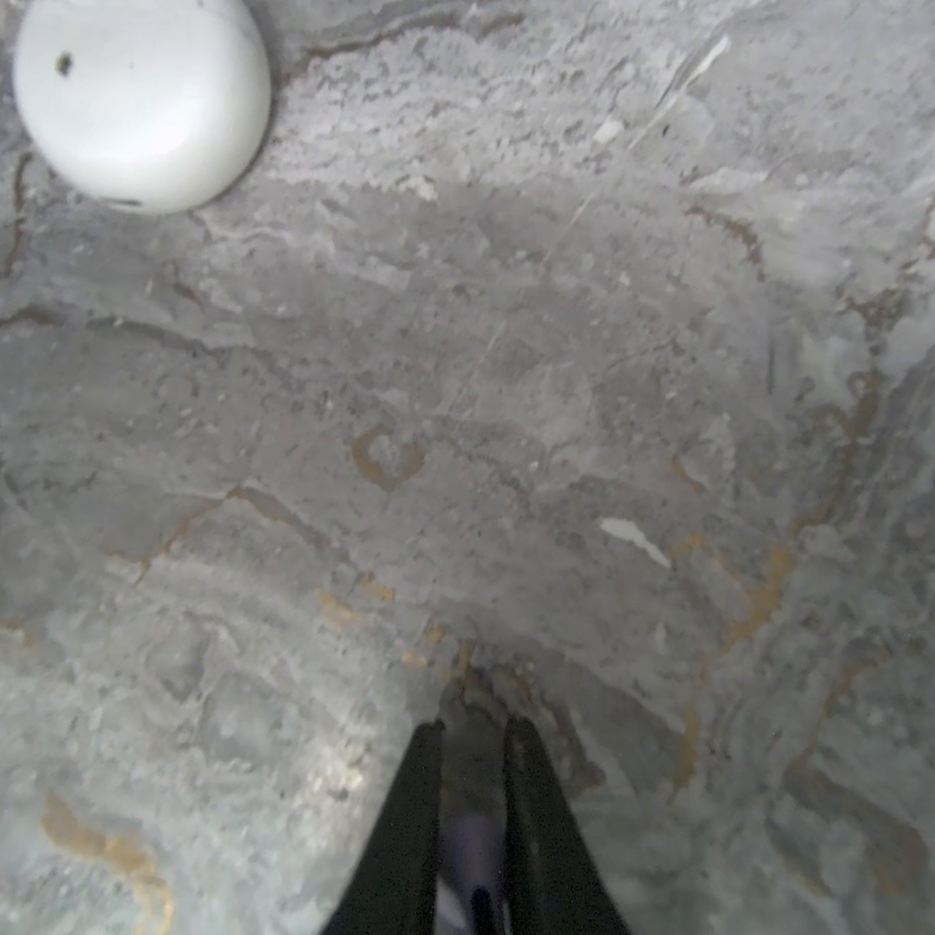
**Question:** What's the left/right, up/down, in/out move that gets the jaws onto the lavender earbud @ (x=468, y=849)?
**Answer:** The lavender earbud @ (x=468, y=849) is 0.0 inches to the left, 0.6 inches down and 0.3 inches back.

